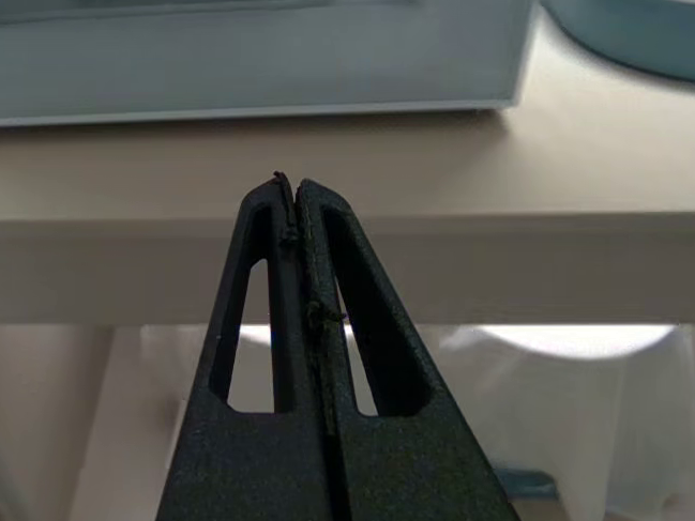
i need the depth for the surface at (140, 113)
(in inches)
around 16.4 inches
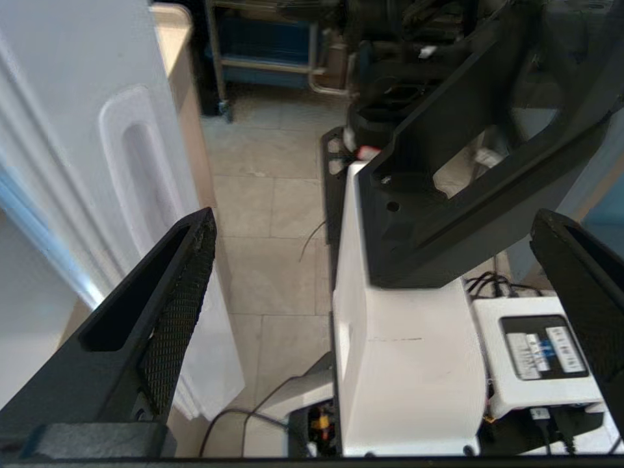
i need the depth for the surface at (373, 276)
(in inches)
around 9.6 inches
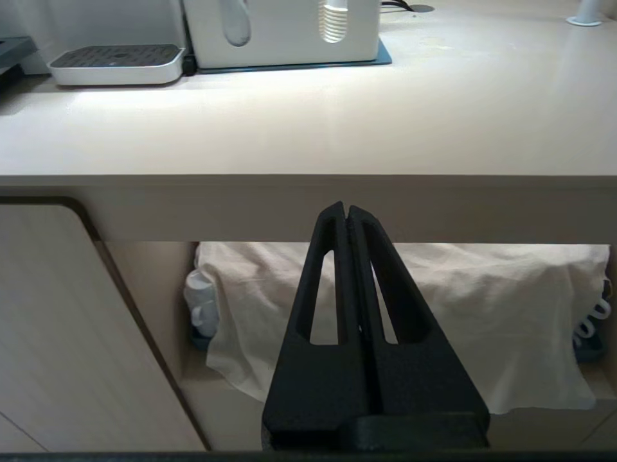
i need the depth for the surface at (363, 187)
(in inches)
around 17.2 inches
